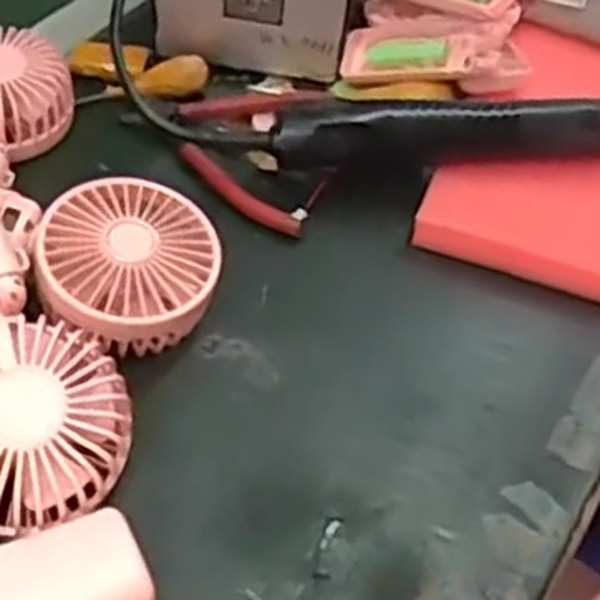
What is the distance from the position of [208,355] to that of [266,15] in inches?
8.89

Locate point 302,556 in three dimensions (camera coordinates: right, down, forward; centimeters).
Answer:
(0.0, 10.4, 40.5)

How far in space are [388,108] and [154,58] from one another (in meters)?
0.170

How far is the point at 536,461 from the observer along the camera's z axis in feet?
1.458

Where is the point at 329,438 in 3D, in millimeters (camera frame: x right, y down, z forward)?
(12, 61, 439)

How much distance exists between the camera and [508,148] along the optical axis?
546 millimetres

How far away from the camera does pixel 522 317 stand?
19.61 inches

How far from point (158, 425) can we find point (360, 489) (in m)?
0.095

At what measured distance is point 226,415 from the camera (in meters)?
0.447

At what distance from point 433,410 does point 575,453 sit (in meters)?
0.063

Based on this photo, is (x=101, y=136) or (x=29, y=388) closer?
(x=29, y=388)

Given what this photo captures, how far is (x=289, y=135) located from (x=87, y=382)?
0.198m

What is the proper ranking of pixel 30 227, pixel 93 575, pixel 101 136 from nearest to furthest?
1. pixel 93 575
2. pixel 30 227
3. pixel 101 136

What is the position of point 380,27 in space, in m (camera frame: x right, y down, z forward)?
(0.051, -0.173, 0.595)

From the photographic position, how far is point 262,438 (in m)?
0.439

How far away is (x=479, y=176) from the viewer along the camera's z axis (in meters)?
0.536

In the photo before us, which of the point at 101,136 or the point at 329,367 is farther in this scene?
the point at 101,136

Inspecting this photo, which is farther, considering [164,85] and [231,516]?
[164,85]

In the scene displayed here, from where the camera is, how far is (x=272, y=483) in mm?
425

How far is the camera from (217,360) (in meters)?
0.464

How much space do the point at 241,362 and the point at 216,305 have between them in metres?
0.035

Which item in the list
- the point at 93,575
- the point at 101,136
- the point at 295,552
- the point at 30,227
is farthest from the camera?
the point at 101,136

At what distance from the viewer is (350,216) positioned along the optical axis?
1.772 feet
